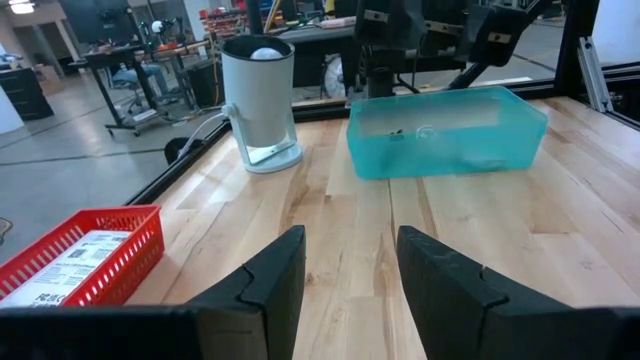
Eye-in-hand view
The surface at (315, 321) appears at a camera distance of 34.3 centimeters.
In camera coordinates, the surface at (471, 115) has a depth of 65.9 centimeters.
Seen from the camera, the surface at (369, 257) lies at a depth of 41.4 centimeters.
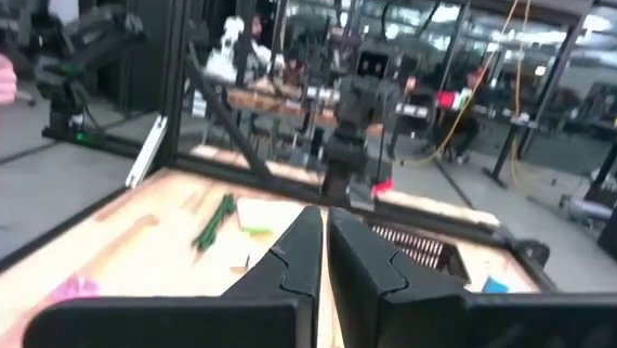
The surface at (428, 163) appears at a camera distance of 425.0 centimeters.
In camera coordinates, the surface at (488, 15) has a depth of 378.0 centimeters.
Seen from the camera, the surface at (569, 49) lies at a depth of 378.1 centimeters.
